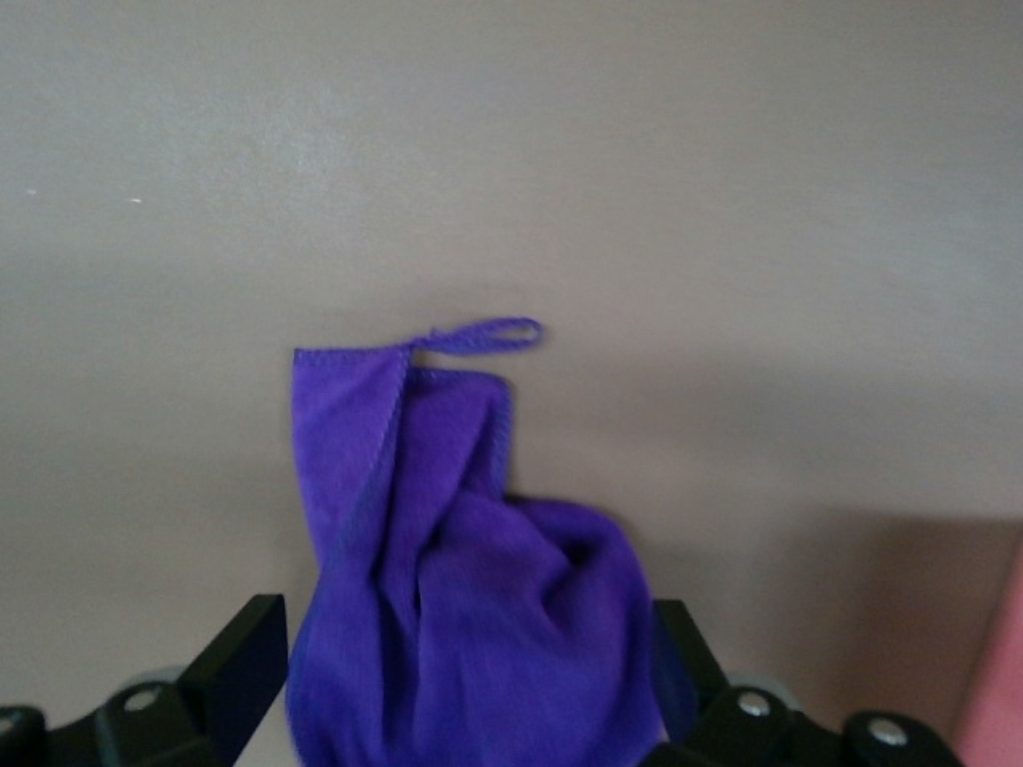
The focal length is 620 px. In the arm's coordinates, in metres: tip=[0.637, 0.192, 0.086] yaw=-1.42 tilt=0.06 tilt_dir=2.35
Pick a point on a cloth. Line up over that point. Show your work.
Cloth: pixel (465, 544)
Spot straight below the gripper: (492, 523)
Offset right in the image ≈ -0.009 m
Offset up in the image ≈ -0.008 m
Image right, in the arm's axes = (cos(yaw), sin(yaw)) = (cos(-1.42), sin(-1.42)) = (0.150, -0.989)
Image up, in the arm's axes = (-sin(yaw), cos(yaw)) = (0.989, 0.150)
Move = offset right * image right + offset up * image up = -0.009 * (0.150, -0.989) + (-0.008) * (0.989, 0.150) = (-0.009, 0.008) m
Target = tip + move = (0.637, 0.192) + (-0.009, 0.008) = (0.628, 0.200) m
Distance to move = sqrt((-0.009)^2 + 0.008^2) = 0.012 m
Lined up before the move (within 0.02 m)? 0.012 < 0.02, so yes
